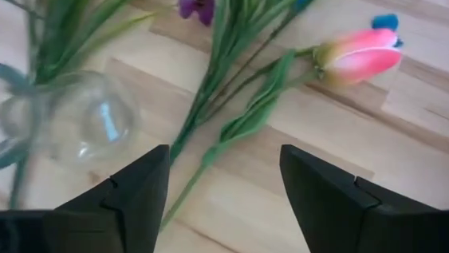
If air were blown at the pink tulip near (356,56) from the photo's middle outward, which way would the pink tulip near (356,56) be pushed, right or left?
Right.

If you cut out the pink tulip near (356,56) and the vase near (57,124) and pasted them in a row reversing their left-to-right order, which would be leftmost, the pink tulip near (356,56) or the vase near (57,124)?
The pink tulip.

After spinning the image a full circle, would the vase near (57,124) lie left or right of centre?
Left.

